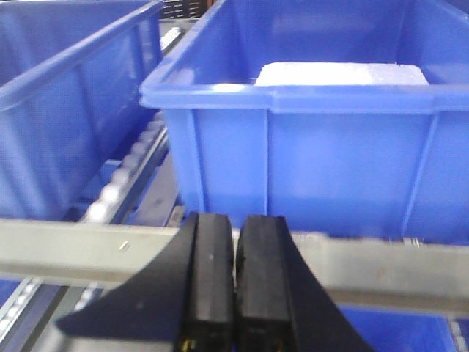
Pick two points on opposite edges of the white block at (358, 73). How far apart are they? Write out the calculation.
Real size: about 25.0 cm
Opposite edges: (259, 73), (422, 73)
Apparent size = 422 - 259 = 163 px
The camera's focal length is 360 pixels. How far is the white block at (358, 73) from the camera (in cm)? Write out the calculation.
Depth = focal length * real size / apparent size = 360 * 25.0 / 163 = 55.2 cm
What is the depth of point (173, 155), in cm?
37.4
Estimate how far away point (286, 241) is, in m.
0.103
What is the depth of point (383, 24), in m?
0.701
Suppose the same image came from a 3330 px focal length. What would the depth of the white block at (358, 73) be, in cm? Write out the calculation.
Depth = focal length * real size / apparent size = 3330 * 25.0 / 163 = 510.7 cm
